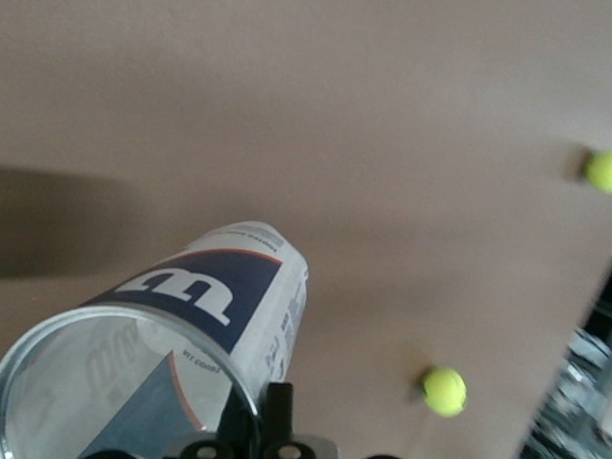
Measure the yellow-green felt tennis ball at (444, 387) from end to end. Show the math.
Physical size ≈ 7.6 cm
Opposite edges: (441, 367), (449, 417)
Apparent size = √((449 − 441)² + (417 − 367)²) = 51 px
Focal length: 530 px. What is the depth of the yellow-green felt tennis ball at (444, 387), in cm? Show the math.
Depth = focal length × physical size / apparent size = 530 × 7.6 / 51 = 79.0 cm
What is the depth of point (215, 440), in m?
0.126
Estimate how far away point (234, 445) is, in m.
0.127
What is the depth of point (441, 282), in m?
0.745
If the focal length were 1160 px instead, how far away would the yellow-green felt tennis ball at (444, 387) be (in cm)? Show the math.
Depth = focal length × physical size / apparent size = 1160 × 7.6 / 51 = 172.9 cm
